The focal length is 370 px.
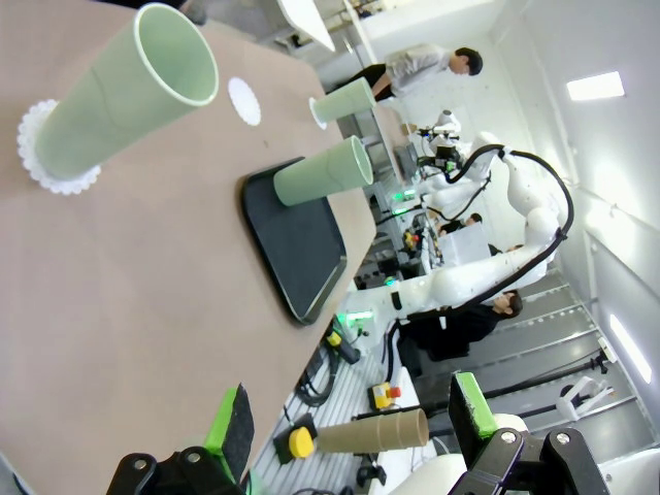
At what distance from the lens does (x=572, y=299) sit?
13.886 ft

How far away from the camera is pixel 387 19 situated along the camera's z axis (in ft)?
11.571

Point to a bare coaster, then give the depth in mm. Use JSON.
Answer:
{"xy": [243, 100], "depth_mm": 633}

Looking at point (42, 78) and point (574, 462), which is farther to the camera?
point (42, 78)

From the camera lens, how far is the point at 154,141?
0.398 meters

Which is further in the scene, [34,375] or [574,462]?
[34,375]

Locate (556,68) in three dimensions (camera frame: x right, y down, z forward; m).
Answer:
(2.298, -1.875, 2.985)

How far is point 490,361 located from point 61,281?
14.569 feet

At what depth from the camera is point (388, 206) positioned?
250.0cm

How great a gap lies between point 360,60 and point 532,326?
12.137 ft

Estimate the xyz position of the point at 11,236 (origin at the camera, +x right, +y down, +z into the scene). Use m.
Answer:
(-0.245, -0.013, 0.215)

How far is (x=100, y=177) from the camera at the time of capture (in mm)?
315

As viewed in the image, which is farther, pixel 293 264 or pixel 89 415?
pixel 293 264

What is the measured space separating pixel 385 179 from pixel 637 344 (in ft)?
10.289

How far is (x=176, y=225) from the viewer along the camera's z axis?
406 mm

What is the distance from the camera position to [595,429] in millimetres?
2408

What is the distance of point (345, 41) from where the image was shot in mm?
3617

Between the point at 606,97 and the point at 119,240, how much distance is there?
3.487 meters
